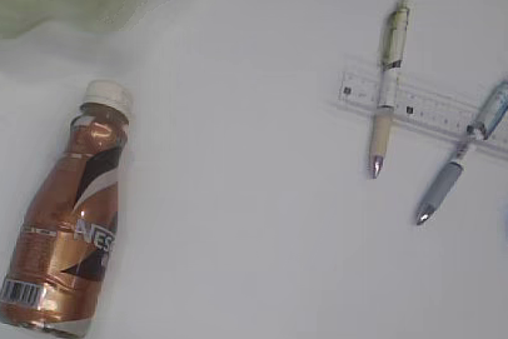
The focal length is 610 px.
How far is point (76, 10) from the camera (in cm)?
44.1
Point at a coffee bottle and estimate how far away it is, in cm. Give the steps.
Location: (70, 243)
Edge pixels: (40, 329), (107, 82)
Size in the image = √((107 − 40)² + (329 − 82)²) = 256 px
Real size ≈ 16.1 cm
Depth = focal length × real size ÷ size in the image = 610 × 16.1 ÷ 256 = 38.4 cm
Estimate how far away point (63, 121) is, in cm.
43.0
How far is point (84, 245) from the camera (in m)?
0.364
